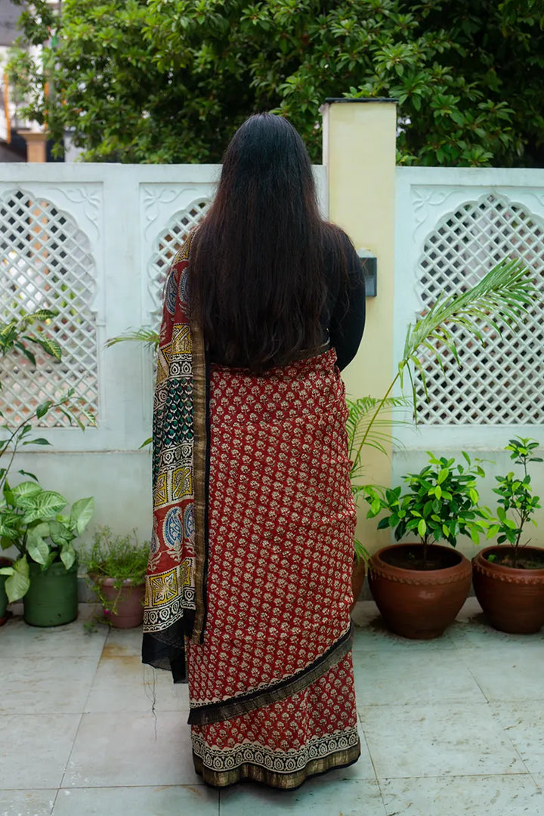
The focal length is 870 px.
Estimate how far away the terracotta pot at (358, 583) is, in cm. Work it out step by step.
Edges: (355, 556), (351, 611)
True size ~ 22.9 cm
Size in pixels = sqrt((355 - 351)**2 + (611 - 556)**2) = 55 px
Distance = focal length * true size / size in pixels = 870 * 22.9 / 55 = 362.2 cm
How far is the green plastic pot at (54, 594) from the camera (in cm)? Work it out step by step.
Edges: (53, 562), (53, 627)
True size ~ 27.2 cm
Size in pixels = 627 - 562 = 65 px
Distance = focal length * true size / size in pixels = 870 * 27.2 / 65 = 364.1 cm
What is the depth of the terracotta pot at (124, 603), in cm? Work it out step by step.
Edges: (125, 580), (125, 629)
True size ~ 20.3 cm
Size in pixels = 629 - 580 = 49 px
Distance = focal length * true size / size in pixels = 870 * 20.3 / 49 = 360.4 cm
